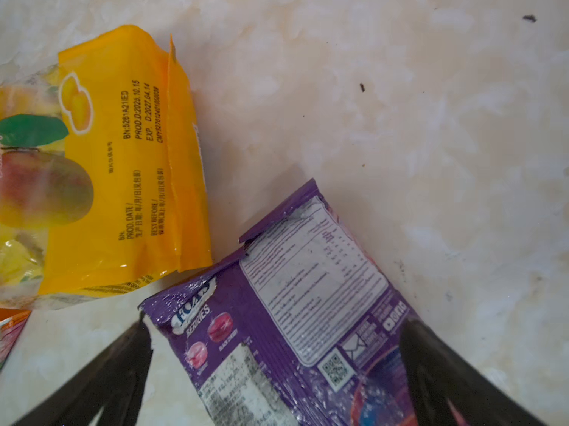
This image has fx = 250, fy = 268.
**If the purple packet at (280, 329) rolls and bumps the yellow mango packet at (73, 214), does the yellow mango packet at (73, 214) get pushed left or right as the camera sees it?**
left

**If the yellow mango packet at (73, 214) were pushed straight toward the purple packet at (280, 329), which way would it move from the camera's view, left or right?**
right

**Starting a slow downward pan at the top of the picture, which would a viewer see before the other: the yellow mango packet at (73, 214) or the purple packet at (280, 329)?**
the yellow mango packet

